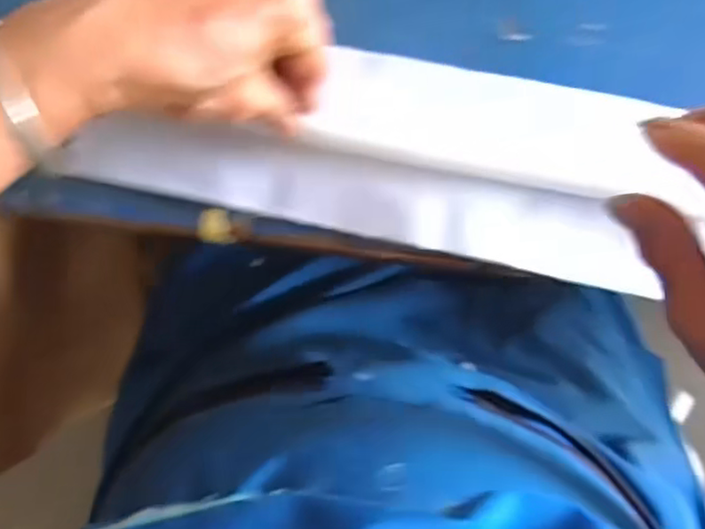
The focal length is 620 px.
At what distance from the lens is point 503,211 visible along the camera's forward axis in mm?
315

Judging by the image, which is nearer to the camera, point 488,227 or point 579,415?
point 488,227

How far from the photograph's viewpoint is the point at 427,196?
0.318 meters

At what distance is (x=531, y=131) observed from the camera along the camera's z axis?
31.0cm

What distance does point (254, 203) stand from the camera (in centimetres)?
32.2

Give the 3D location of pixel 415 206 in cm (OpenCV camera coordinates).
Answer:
(3.1, -2.9, 31.9)

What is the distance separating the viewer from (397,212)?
32.0cm

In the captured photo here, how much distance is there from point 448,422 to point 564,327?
0.640ft

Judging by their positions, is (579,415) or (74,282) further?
(74,282)

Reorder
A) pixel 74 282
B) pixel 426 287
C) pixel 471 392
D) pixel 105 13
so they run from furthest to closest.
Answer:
pixel 74 282 → pixel 426 287 → pixel 471 392 → pixel 105 13

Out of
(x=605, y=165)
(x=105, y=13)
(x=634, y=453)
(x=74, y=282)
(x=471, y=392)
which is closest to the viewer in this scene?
(x=105, y=13)

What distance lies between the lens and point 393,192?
1.046 ft

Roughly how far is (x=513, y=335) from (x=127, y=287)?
49.9cm

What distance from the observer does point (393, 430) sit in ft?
0.956

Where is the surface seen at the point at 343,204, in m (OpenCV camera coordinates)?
(-0.005, -0.030, 0.321)

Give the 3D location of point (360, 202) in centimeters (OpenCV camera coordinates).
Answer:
(0.3, -3.1, 32.0)

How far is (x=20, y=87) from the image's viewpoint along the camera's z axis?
0.663 ft

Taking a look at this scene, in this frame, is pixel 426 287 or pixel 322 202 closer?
pixel 322 202

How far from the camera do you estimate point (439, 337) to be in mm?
440

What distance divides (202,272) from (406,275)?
0.155 metres

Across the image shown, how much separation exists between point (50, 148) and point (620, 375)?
38.9cm

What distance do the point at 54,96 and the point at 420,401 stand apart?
0.222 metres

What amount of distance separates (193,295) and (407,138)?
0.228 m
